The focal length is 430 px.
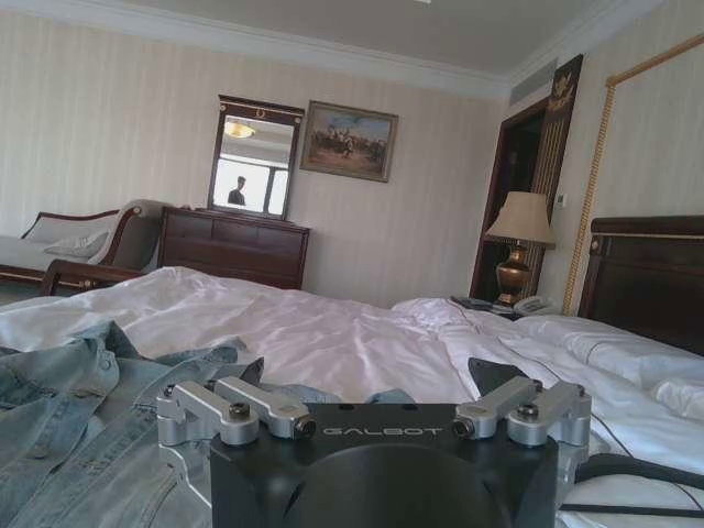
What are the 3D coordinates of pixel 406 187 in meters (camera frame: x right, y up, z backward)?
(0.536, 0.714, -3.912)

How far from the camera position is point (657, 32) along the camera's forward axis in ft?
6.970

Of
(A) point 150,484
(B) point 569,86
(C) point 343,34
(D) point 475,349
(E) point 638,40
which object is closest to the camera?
(A) point 150,484

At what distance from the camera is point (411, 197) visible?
12.874 feet

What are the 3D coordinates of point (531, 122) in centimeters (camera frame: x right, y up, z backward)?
(146.7, 114.2, -340.5)

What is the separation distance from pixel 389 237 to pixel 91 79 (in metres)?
2.901

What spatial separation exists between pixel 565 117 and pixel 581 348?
180.8 cm

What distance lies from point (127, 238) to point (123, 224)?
122mm

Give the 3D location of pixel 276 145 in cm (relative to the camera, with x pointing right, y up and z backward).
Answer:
(-61.9, 105.5, -376.6)

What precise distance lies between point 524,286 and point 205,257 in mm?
2339

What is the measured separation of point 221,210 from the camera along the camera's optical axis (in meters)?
3.791

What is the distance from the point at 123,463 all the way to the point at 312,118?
3.627m

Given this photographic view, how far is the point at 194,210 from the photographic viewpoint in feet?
11.156

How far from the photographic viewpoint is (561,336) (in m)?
1.770

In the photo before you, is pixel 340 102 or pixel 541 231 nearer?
pixel 541 231

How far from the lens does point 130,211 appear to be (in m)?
3.065

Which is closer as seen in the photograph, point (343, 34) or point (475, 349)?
point (475, 349)

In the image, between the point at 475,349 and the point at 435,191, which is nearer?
the point at 475,349

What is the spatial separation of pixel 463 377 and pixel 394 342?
279 millimetres

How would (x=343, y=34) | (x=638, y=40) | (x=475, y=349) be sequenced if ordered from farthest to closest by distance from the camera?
(x=343, y=34)
(x=638, y=40)
(x=475, y=349)

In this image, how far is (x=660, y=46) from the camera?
6.825ft

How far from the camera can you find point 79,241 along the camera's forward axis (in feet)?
10.352

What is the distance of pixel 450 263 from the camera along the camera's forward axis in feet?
13.134
